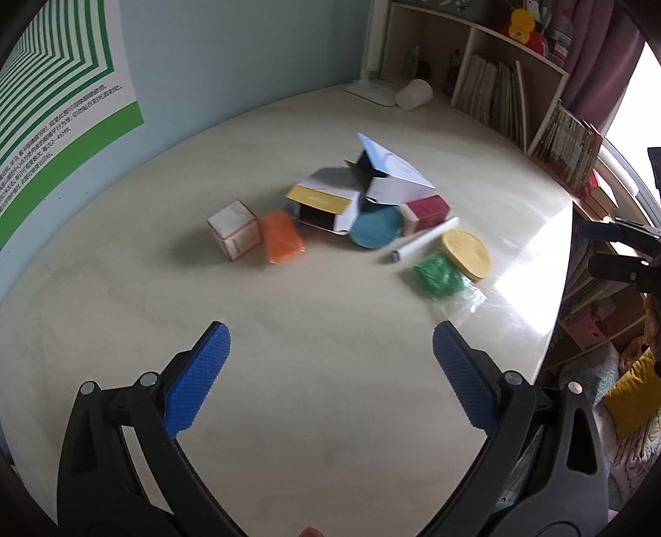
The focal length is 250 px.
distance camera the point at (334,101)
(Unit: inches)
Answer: 19.5 inches
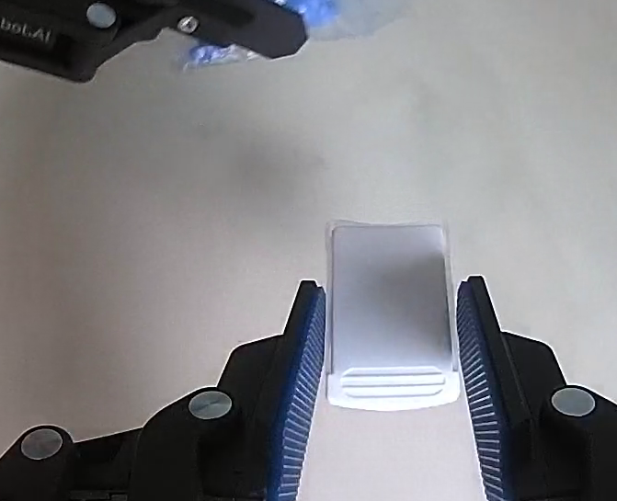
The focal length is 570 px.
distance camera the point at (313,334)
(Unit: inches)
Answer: 4.4 inches
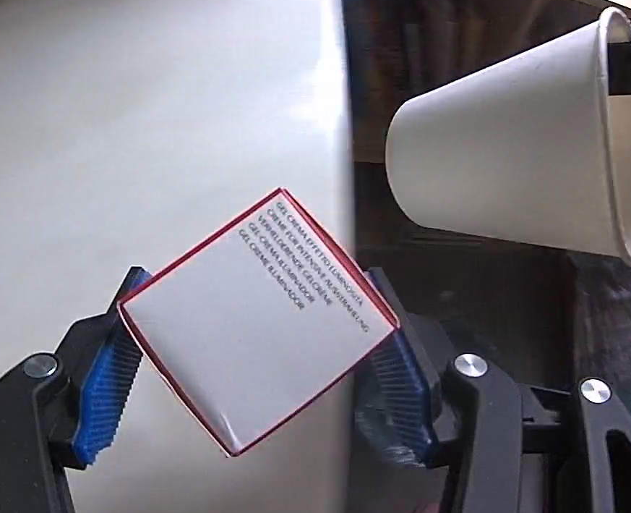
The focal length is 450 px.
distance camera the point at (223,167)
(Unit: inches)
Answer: 8.3 inches
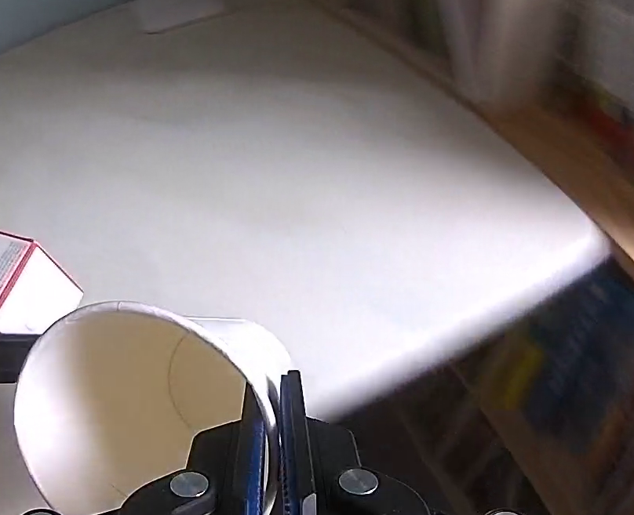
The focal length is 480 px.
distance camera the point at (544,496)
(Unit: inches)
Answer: 20.1 inches
